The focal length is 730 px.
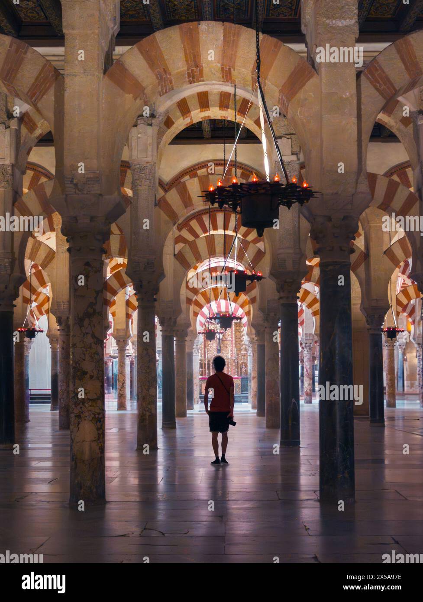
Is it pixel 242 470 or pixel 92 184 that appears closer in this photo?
pixel 92 184

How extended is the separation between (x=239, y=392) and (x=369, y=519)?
28.7m

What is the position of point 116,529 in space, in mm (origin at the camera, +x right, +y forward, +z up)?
(-514, 3939, -1238)

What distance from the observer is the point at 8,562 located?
3.24 m

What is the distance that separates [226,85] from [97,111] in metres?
2.96

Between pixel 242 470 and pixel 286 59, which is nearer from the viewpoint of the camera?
pixel 286 59

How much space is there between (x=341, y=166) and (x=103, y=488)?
2705mm

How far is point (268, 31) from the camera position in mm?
8023

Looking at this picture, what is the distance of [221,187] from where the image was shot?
5273mm

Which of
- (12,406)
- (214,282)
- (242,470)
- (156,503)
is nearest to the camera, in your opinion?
(156,503)

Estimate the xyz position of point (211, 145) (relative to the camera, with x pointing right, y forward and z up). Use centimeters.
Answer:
(0, 1114, 238)

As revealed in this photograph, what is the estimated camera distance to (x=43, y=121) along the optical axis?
27.4 ft

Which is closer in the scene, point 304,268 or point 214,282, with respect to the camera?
point 304,268

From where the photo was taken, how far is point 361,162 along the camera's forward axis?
16.7 feet

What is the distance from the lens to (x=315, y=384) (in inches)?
1299

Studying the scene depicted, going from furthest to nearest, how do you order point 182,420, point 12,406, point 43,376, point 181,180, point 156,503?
point 43,376, point 182,420, point 181,180, point 12,406, point 156,503

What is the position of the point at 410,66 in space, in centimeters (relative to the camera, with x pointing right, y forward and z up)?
(140, 512, 165)

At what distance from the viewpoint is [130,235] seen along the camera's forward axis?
27.0 feet

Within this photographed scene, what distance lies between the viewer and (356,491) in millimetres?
5215

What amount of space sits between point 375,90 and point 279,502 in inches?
114

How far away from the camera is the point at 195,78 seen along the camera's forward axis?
5.61 m

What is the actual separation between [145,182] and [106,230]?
3.18 metres

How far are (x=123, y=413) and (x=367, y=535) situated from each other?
13.1 meters
